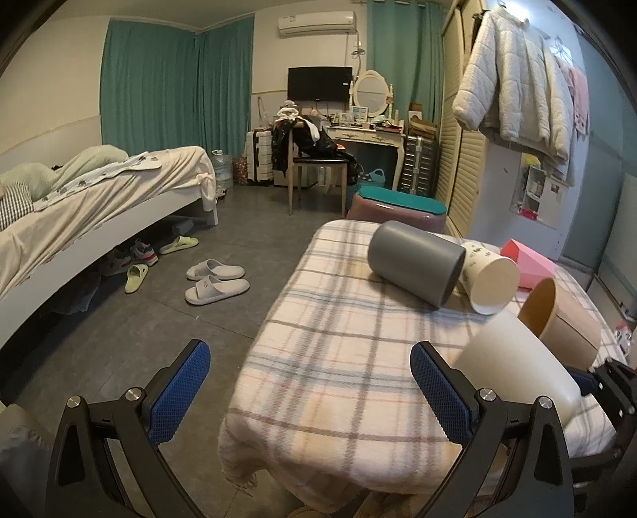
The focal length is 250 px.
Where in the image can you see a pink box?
[530,263]

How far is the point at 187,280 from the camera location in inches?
44.24

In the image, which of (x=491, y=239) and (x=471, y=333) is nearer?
(x=471, y=333)

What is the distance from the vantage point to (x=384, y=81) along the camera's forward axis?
73.38 inches

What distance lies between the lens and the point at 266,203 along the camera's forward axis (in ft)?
7.033

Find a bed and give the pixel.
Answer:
(80, 207)

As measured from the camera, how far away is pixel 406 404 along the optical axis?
152mm

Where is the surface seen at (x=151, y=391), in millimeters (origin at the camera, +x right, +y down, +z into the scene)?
(-55, 41, 65)

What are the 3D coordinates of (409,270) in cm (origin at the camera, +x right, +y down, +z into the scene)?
(10.2, -0.2, 23.7)

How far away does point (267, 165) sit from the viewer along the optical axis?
97.95 inches

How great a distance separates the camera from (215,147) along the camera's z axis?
296.4 cm

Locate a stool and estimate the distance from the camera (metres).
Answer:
(398, 207), 0.696 metres

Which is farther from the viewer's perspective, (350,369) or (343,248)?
(343,248)

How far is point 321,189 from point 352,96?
1.120 m

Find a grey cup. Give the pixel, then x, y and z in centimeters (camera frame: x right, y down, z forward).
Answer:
(414, 263), at (10.6, -0.9, 23.2)

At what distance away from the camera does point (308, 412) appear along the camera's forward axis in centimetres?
15.1

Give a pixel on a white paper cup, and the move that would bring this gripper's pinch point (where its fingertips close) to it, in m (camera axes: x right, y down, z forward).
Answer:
(494,279), offset (0.203, -0.027, 0.083)

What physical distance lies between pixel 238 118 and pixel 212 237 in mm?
2137

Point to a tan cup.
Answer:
[565, 315]

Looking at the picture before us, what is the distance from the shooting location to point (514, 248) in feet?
0.861

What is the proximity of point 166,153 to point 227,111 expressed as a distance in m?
2.063

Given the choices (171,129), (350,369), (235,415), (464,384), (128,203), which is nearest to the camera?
(464,384)

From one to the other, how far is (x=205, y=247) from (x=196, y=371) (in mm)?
1451
